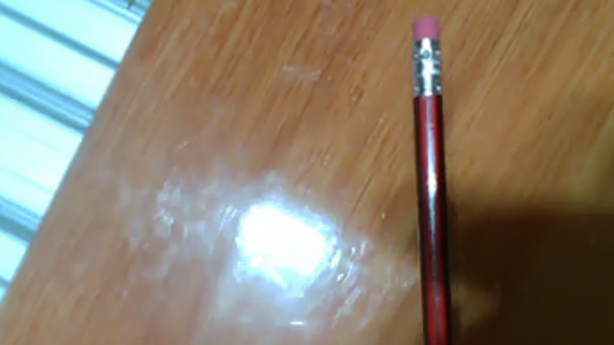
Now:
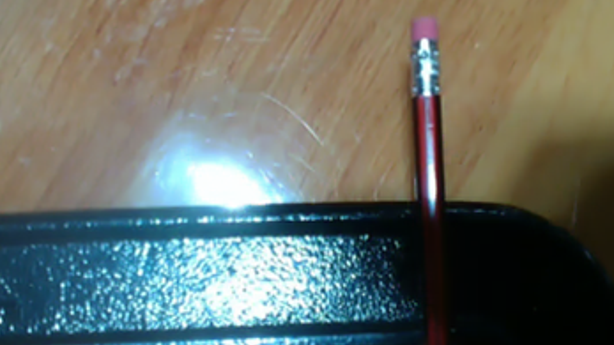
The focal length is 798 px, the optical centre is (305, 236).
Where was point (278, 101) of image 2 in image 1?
[290, 327]
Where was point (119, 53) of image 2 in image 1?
[144, 291]
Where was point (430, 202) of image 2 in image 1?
out of view
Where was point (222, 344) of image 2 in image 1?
out of view
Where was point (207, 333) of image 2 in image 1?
out of view
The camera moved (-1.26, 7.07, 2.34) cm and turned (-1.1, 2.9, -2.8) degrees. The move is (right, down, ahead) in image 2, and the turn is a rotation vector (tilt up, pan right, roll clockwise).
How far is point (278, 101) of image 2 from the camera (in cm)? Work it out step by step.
Same point in image 1: (290, 327)
Lens distortion: small
With the camera's turn undone = (290, 327) rotated by (1.1, -2.9, 2.8) degrees = (246, 310)
Parallax in y = 310 − 101 = 209 px
Pixels from centre = 310 − 236 = 74 px
Depth = (focal length × move down − pixels from centre × move ahead) ÷ parallax = (798 × 7.07 − 74 × 2.34) ÷ 209 = (5641.86 − 173.16) ÷ 209 = 5468.7 ÷ 209 = 26.2 cm
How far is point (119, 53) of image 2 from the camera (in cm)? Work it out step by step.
Same point in image 1: (144, 291)
Lens distortion: small
With the camera's turn undone = (144, 291) rotated by (1.1, -2.9, 2.8) degrees = (100, 267)
Parallax in y = 267 − 53 = 214 px
Pixels from centre = 267 − 236 = 31 px
Depth = (focal length × move down − pixels from centre × move ahead) ÷ parallax = (798 × 7.07 − 31 × 2.34) ÷ 214 = (5641.86 − 72.54) ÷ 214 = 5569.32 ÷ 214 = 26.0 cm
